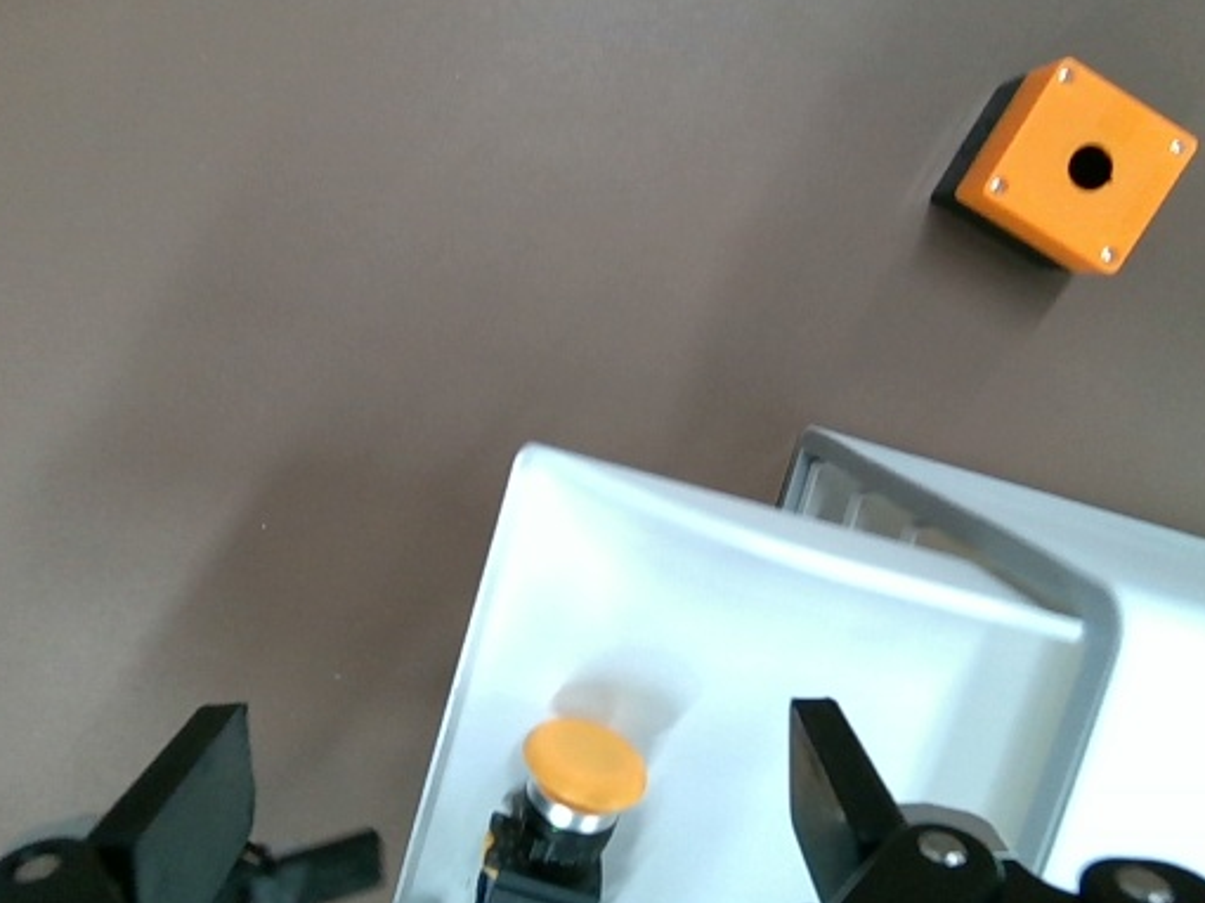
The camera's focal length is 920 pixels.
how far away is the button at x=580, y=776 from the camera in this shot 26.2 cm
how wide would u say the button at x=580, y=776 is 3.8 cm
